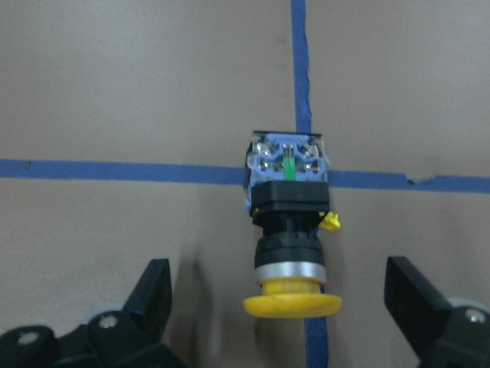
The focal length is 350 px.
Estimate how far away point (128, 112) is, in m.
0.196
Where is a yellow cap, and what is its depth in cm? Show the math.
Location: (289, 297)
Opposite edges: (250, 297), (339, 297)
Size in the image = 339 - 250 = 89 px
Physical size ≈ 3.3 cm
Depth = focal length * physical size / size in the image = 350 * 3.3 / 89 = 13.0 cm
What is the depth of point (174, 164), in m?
0.184
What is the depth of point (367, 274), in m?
0.168
